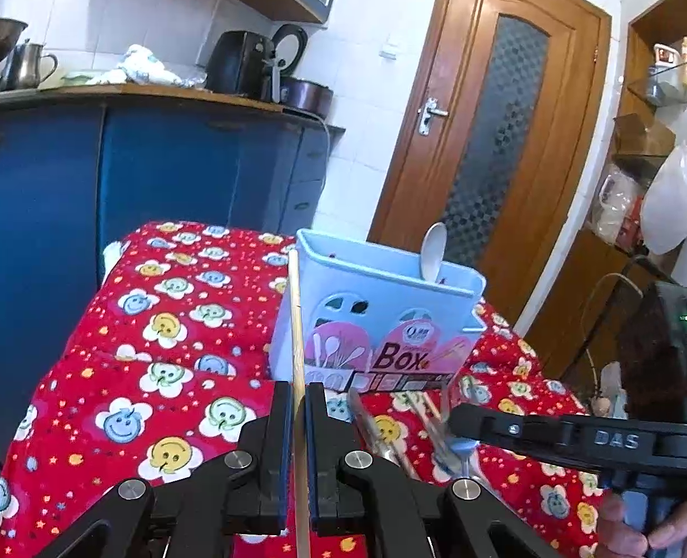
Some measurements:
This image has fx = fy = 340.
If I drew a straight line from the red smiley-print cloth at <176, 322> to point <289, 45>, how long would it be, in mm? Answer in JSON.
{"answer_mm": 1543}
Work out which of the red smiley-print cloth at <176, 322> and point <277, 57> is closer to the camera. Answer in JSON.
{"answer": "red smiley-print cloth at <176, 322>"}
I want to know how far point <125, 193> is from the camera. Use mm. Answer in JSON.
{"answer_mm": 567}
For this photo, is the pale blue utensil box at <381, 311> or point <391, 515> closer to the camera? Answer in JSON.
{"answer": "point <391, 515>"}
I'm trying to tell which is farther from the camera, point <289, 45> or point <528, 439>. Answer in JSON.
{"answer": "point <289, 45>"}
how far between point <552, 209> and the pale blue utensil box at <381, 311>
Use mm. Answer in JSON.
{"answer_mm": 1512}
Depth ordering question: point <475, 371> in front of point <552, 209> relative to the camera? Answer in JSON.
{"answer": true}
